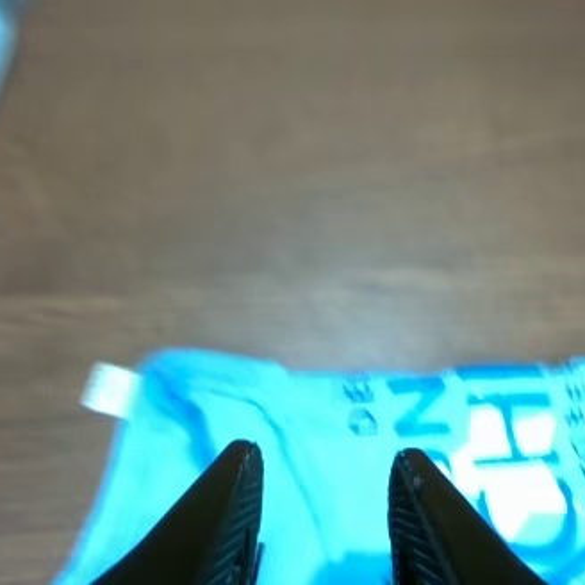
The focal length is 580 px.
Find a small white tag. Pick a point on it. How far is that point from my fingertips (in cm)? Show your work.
Where the fingertips would meet: pixel (324, 470), depth ~ 9.5 cm
Small white tag: pixel (111, 382), depth ~ 33.7 cm
Forward = object depth - fingertip depth = 33.7 - 9.5 = 24.2 cm
Right of the fingertips ~ -12.6 cm
Down from the fingertips ~ 3.4 cm
Straight-line distance = sqrt(forward**2 + right**2 + down**2) = sqrt(24.2**2 + (-12.6)**2 + 3.4**2) = 27.5 cm
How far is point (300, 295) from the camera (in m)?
0.38
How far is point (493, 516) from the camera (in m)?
0.33
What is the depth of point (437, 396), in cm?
33.7
